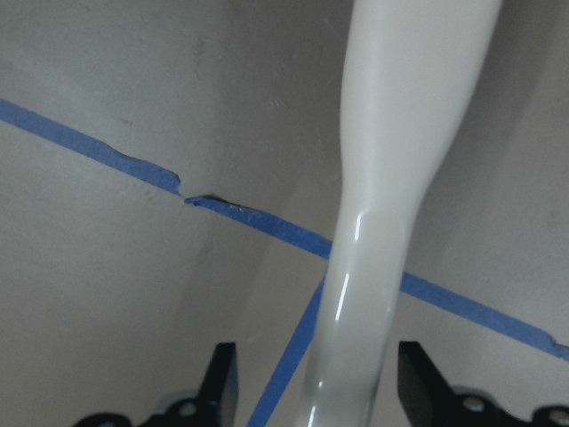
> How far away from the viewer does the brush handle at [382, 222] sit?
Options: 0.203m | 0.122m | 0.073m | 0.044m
0.122m
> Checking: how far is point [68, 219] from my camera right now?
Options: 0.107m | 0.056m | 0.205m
0.205m
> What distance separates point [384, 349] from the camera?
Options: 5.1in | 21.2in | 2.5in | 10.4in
5.1in
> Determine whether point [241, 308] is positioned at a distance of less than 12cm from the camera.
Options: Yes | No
No
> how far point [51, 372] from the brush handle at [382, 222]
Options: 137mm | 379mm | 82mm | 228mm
228mm
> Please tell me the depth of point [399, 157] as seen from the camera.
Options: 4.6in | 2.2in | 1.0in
4.6in
